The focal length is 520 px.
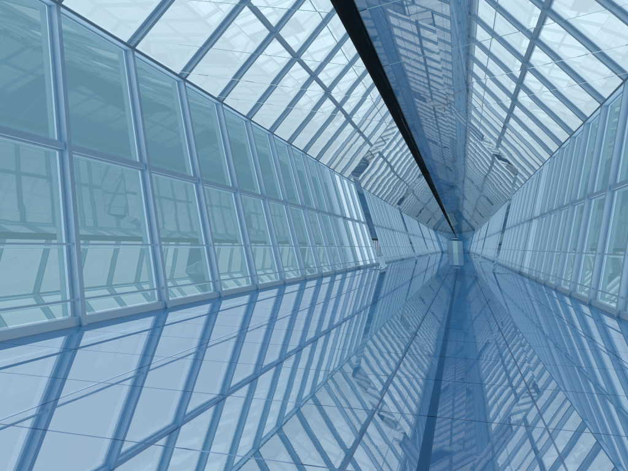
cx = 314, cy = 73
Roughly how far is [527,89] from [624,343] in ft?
17.6

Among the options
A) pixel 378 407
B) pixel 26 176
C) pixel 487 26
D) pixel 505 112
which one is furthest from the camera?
pixel 26 176

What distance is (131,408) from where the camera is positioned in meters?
3.23

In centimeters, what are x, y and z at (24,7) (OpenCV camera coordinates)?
(-2877, -656, 5156)

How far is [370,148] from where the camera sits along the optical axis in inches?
621

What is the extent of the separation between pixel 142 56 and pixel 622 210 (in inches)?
802

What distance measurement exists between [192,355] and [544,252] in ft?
52.1

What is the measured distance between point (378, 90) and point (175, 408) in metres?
6.36

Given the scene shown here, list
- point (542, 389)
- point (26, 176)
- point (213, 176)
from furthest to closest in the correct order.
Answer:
point (26, 176)
point (213, 176)
point (542, 389)

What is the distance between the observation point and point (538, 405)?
348cm

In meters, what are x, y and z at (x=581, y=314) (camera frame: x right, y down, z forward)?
(4.34, 3.91, 8.41)

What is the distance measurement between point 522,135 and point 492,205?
2878 centimetres

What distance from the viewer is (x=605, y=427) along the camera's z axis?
10.1 feet

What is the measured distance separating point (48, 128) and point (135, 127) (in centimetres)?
4267

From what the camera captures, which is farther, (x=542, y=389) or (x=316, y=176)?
(x=316, y=176)

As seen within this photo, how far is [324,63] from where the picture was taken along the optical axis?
319 inches

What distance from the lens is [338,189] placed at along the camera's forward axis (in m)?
24.6

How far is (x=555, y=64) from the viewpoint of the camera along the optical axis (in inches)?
363

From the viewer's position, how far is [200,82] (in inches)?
458

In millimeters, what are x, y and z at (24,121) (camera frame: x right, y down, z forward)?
(-26490, 4335, 47467)

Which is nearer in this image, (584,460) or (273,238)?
(584,460)

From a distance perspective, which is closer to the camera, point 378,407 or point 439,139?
point 378,407

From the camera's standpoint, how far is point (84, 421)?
118 inches
